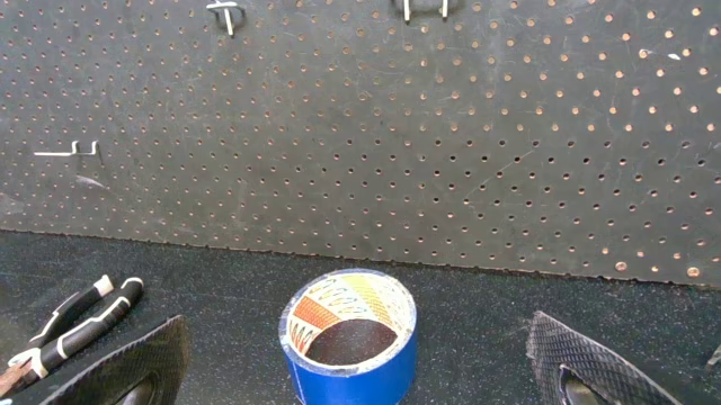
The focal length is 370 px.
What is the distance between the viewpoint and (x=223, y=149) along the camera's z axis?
359 millimetres

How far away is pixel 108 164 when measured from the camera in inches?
15.76

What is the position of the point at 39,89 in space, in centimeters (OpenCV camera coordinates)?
(-33.7, -12.4, 38.7)

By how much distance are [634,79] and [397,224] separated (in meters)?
0.21

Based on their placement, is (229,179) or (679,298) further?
(229,179)

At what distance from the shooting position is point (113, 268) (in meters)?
0.39

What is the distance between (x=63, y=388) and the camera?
6.1cm

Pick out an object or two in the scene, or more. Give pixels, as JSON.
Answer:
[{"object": "hooks", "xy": [408, 10]}]

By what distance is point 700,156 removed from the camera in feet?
0.86

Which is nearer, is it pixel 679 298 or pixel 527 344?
pixel 527 344

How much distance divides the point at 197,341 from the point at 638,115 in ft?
1.23

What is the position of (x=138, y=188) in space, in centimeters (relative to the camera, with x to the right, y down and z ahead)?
(-24.2, -1.9, 40.2)

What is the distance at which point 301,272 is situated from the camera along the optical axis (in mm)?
356

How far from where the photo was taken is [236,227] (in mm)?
389

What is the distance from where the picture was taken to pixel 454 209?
1.061 feet

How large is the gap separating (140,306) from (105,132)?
191mm

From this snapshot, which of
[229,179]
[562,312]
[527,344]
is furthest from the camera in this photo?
[229,179]

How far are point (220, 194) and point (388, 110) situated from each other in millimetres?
193
